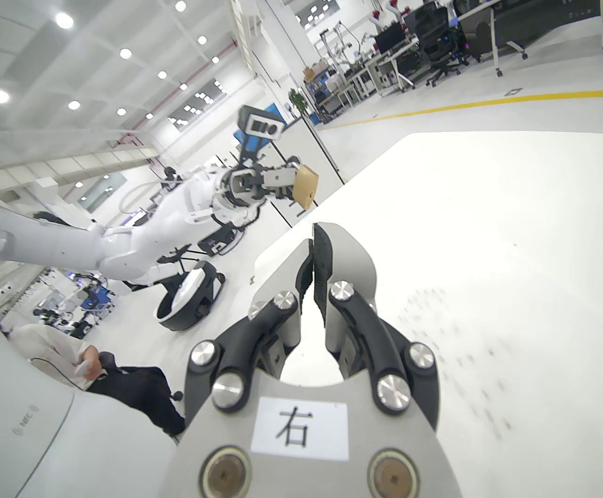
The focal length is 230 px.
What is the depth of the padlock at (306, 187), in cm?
28.8
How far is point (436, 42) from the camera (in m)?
3.29
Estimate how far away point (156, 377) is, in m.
1.23
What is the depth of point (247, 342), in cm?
7.3
